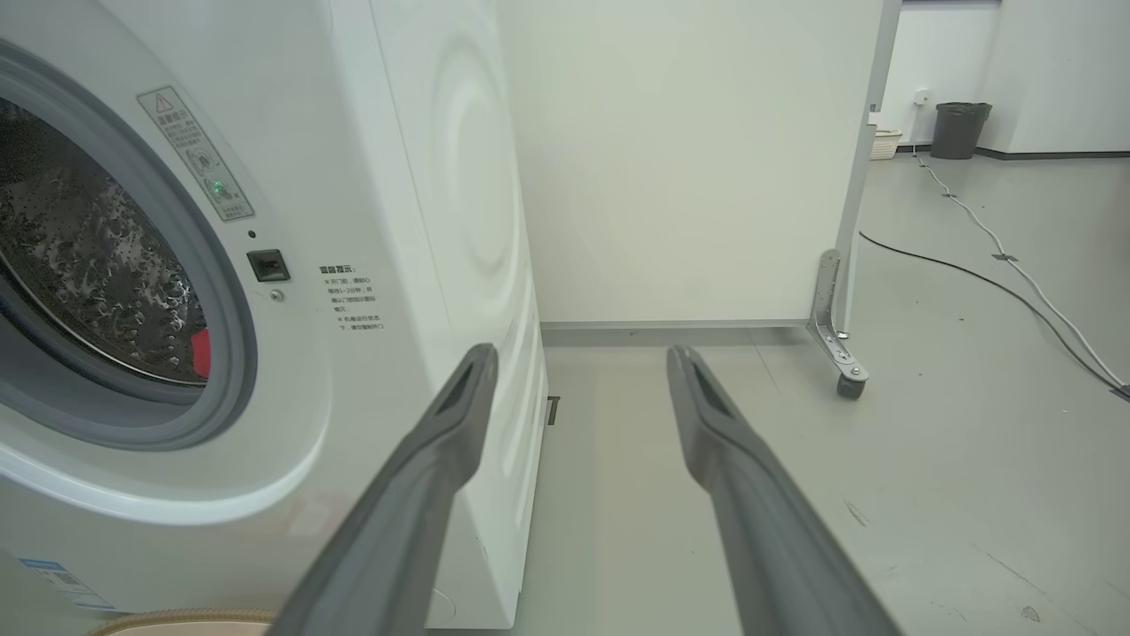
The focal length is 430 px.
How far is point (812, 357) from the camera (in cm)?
90.9
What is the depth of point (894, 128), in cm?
256.4
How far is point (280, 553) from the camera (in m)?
0.403
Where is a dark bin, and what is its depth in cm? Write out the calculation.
Position in the image: (961, 128)
Edge pixels: (935, 127), (981, 133)
Size in pixels = sqrt((981 - 935)**2 + (133 - 127)**2) = 46 px
Physical size ~ 23.6 cm
Distance from the camera = focal length * physical size / size in pixels = 430 * 23.6 / 46 = 220.6 cm
